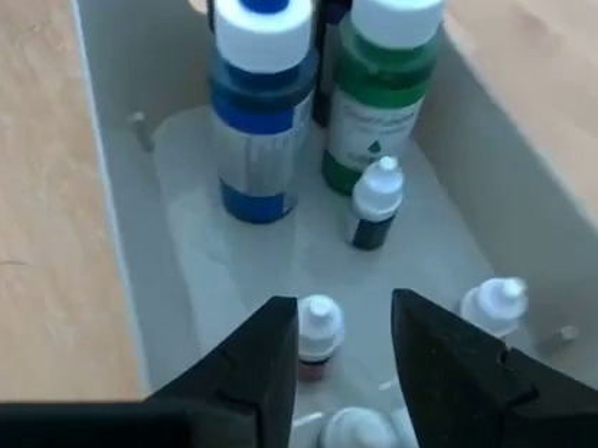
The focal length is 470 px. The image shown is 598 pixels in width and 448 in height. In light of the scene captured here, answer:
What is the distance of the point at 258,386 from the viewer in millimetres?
63

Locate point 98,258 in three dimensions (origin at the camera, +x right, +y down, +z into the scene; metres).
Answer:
(-0.084, 0.014, 0.195)

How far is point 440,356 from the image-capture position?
0.078 m

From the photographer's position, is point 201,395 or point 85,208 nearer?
point 201,395

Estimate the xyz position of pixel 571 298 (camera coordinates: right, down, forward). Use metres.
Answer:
(0.093, 0.026, 0.158)

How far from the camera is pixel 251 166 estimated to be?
17.0cm

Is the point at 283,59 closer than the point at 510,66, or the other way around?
the point at 283,59

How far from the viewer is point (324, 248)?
0.657 ft

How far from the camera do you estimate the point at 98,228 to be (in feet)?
0.665

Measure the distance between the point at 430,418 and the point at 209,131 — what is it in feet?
0.593

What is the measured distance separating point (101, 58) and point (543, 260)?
0.577ft

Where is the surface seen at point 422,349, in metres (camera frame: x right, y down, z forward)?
(0.023, 0.023, 0.085)

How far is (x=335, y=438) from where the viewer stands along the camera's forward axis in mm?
137

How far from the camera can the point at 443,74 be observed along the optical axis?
0.194 m

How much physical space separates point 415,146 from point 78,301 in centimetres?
16.5

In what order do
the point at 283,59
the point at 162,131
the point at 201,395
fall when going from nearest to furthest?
the point at 201,395, the point at 283,59, the point at 162,131

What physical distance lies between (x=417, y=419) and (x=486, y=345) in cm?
2.4

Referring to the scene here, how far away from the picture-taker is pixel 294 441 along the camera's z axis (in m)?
0.160

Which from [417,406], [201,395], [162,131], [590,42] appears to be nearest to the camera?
[201,395]

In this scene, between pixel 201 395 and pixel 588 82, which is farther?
pixel 588 82

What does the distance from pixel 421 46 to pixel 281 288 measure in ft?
0.339

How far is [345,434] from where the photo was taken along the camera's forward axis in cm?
13.5

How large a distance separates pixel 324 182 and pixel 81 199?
110 millimetres
